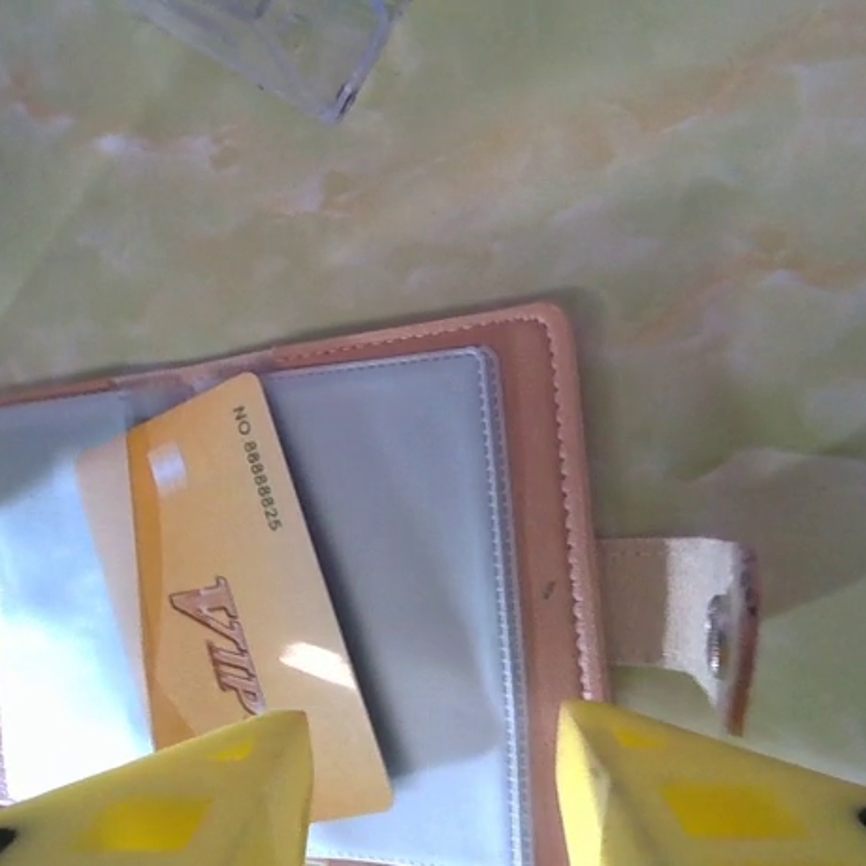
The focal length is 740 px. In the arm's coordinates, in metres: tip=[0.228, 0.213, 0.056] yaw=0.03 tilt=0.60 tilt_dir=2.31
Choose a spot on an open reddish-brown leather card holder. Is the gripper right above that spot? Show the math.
Open reddish-brown leather card holder: at (433, 546)
Going straight down, the gripper lands at: (522, 661)
Error right in the picture: about -0.015 m
Error up in the picture: about 0.020 m
Picture right, in the arm's axes = (cos(yaw), sin(yaw)) = (cos(0.03), sin(0.03)) = (1.000, 0.030)
Picture up, in the arm's axes = (-sin(yaw), cos(yaw)) = (-0.030, 1.000)
Move = error right * picture right + error up * picture up = -0.015 * (1.000, 0.030) + 0.020 * (-0.030, 1.000) = (-0.016, 0.020) m
Target = tip + move = (0.228, 0.213) + (-0.016, 0.020) = (0.212, 0.233) m
Length of the move = sqrt((-0.016)^2 + 0.020^2) = 0.026 m
Lined up (within 0.02 m)? 0.026 >= 0.02, so no
